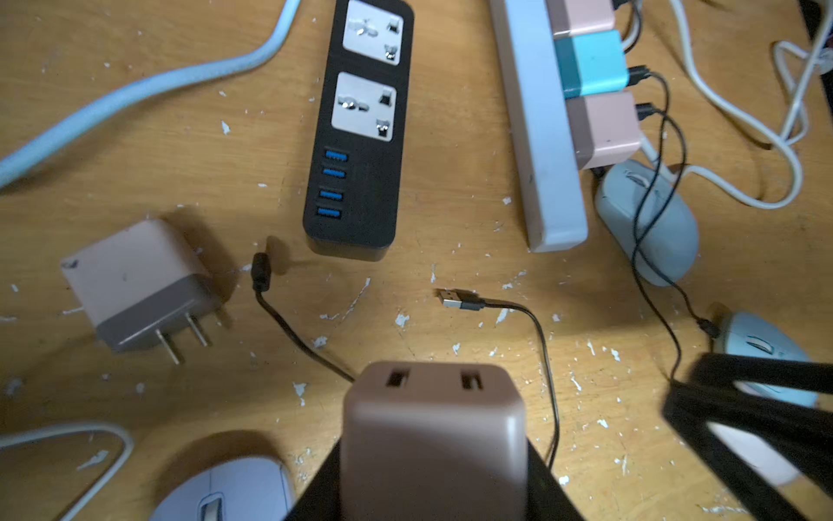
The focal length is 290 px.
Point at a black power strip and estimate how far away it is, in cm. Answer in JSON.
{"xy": [351, 207], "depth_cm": 15.6}
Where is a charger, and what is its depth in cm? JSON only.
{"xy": [140, 281], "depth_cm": 12.9}
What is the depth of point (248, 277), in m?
0.163
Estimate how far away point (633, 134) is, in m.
0.189
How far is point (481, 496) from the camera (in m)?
0.062
